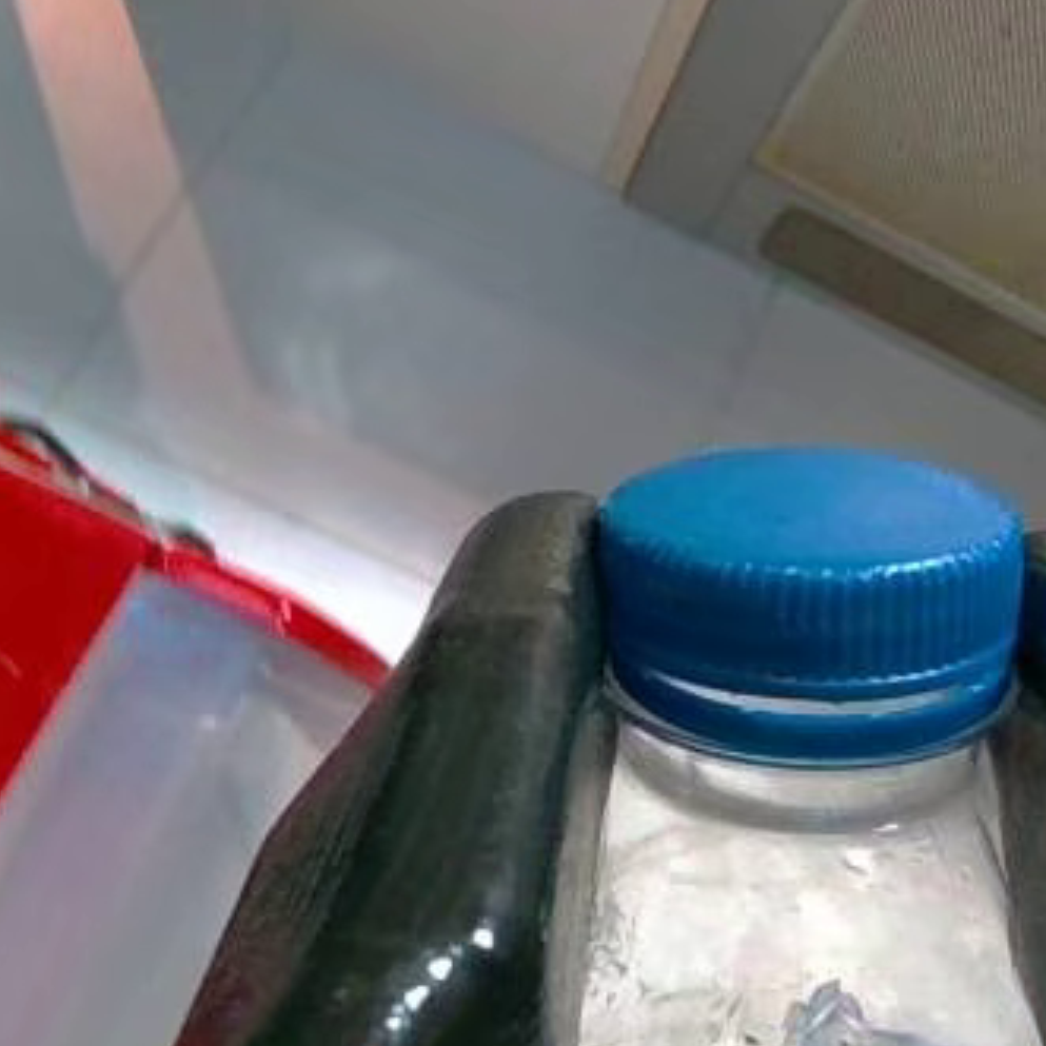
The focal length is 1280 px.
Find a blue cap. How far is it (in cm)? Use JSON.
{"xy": [810, 605], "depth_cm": 7.3}
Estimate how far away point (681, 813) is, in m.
0.081
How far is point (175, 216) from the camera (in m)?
0.630
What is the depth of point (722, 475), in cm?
9.4
